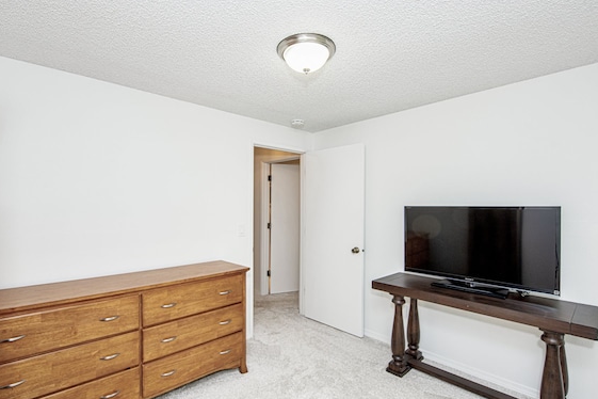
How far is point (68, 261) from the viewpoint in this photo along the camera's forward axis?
2.24 meters

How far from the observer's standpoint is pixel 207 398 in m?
2.25

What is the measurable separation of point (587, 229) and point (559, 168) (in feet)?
1.52

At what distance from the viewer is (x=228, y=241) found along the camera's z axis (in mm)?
3156

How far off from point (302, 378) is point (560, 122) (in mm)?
2778

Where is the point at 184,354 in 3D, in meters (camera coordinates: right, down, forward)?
(-0.86, 1.16, 2.29)

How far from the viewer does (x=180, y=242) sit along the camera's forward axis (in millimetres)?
2815

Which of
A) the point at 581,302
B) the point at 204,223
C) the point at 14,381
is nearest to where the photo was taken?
the point at 14,381

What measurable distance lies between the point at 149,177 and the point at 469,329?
306 centimetres

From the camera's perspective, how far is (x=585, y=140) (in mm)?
2111

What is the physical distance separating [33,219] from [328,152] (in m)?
2.79

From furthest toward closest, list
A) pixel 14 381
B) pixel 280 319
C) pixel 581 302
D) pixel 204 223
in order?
pixel 280 319, pixel 204 223, pixel 581 302, pixel 14 381

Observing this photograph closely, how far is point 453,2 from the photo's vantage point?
57.4 inches

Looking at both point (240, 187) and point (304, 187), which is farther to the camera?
point (304, 187)

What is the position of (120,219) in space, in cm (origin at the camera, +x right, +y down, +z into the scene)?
(-144, 16, 249)

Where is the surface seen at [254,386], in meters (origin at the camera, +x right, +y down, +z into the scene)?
(-0.35, 1.48, 2.40)

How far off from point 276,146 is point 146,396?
2624 mm

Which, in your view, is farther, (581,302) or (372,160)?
(372,160)

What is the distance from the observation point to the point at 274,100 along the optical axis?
110 inches

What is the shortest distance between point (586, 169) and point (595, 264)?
649 mm

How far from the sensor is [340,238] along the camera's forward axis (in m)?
3.54

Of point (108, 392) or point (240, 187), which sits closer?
point (108, 392)

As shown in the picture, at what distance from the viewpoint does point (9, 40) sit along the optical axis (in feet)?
5.98
